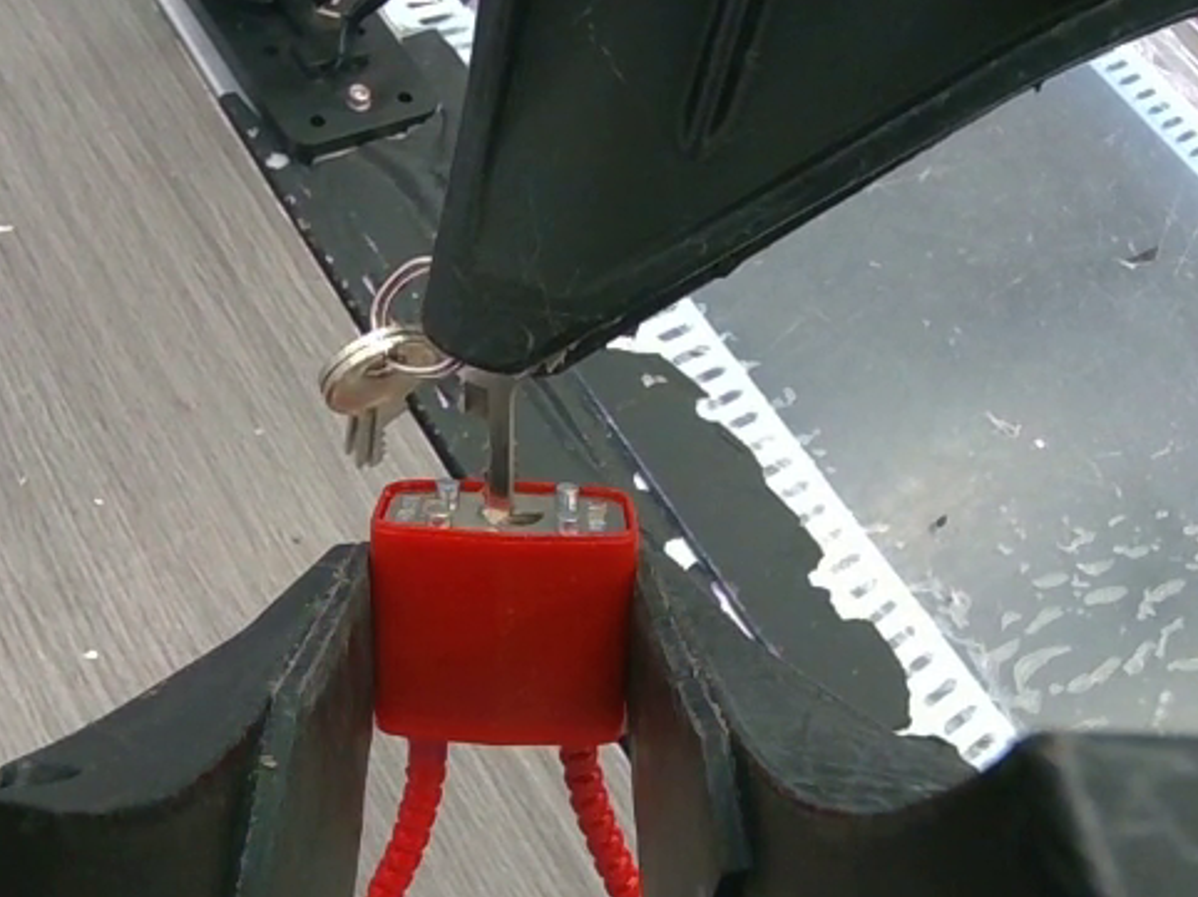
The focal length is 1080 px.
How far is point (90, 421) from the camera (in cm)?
34.8
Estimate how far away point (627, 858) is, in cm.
15.3
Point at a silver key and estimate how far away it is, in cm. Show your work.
Location: (371, 378)
Endpoints: (331, 363), (403, 407)
Apparent size = √((403 − 331)² + (407 − 363)²) = 84 px
Physical size ≈ 1.0 cm
Distance = focal length × physical size / apparent size = 1080 × 1.0 / 84 = 12.9 cm
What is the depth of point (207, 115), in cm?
42.1
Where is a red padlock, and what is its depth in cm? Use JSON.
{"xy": [495, 592], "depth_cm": 13.1}
